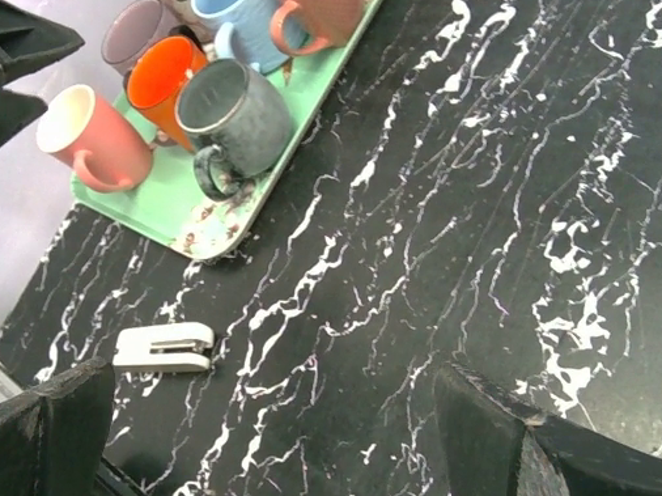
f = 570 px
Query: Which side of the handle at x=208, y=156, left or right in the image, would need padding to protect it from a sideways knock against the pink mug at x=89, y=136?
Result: left
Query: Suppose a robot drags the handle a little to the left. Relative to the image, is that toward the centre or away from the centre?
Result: away from the centre
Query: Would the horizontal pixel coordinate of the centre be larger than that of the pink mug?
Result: yes
